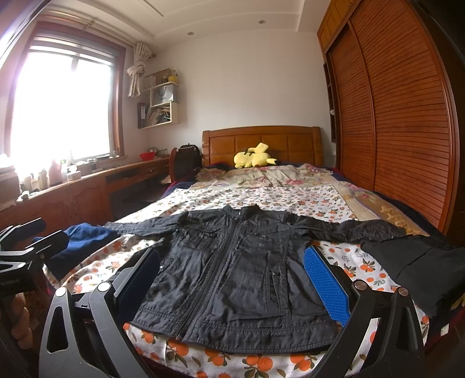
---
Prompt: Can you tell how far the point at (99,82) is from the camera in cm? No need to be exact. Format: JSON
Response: {"value_cm": 137}

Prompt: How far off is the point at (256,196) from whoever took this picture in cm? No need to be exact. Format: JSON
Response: {"value_cm": 110}

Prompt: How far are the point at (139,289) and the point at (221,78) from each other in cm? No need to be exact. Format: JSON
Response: {"value_cm": 248}

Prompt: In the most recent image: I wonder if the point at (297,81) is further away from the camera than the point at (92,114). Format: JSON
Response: {"value": true}

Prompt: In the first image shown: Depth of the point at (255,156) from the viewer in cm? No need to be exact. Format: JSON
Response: {"value_cm": 189}

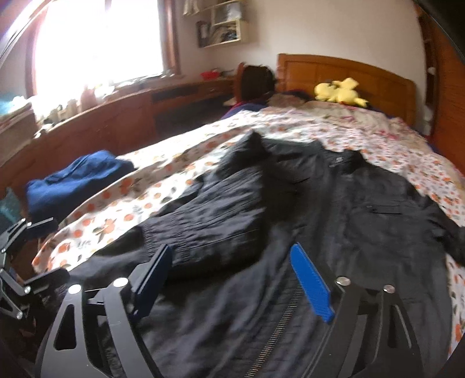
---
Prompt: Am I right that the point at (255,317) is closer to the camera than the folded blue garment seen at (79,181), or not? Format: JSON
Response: {"value": true}

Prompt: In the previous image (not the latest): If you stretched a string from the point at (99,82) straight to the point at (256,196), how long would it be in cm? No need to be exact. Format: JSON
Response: {"value_cm": 227}

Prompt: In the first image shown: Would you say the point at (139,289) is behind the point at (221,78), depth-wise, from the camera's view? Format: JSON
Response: {"value": false}

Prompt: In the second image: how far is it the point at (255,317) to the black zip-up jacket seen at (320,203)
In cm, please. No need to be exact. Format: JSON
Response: {"value_cm": 22}

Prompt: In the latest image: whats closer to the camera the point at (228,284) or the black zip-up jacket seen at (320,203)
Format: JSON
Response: {"value": "point at (228,284)"}

